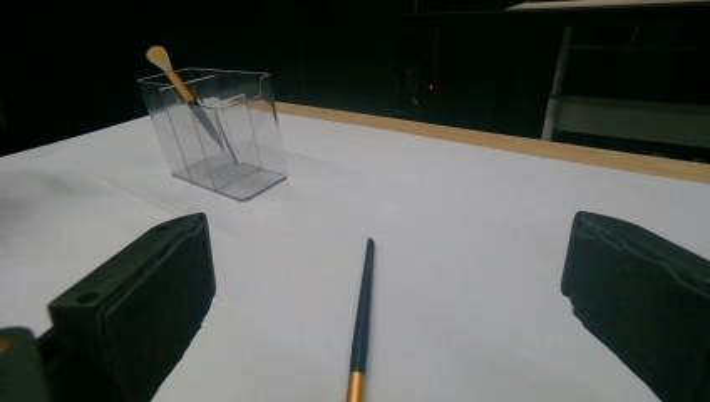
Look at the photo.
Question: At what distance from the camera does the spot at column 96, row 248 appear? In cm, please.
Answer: 28.2

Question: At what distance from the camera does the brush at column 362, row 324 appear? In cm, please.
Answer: 19.3

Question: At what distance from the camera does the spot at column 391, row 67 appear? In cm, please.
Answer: 179.7

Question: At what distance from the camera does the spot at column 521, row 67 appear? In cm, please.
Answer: 155.2

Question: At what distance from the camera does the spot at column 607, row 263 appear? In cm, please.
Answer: 7.1

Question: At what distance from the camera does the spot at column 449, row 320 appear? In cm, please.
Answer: 19.9

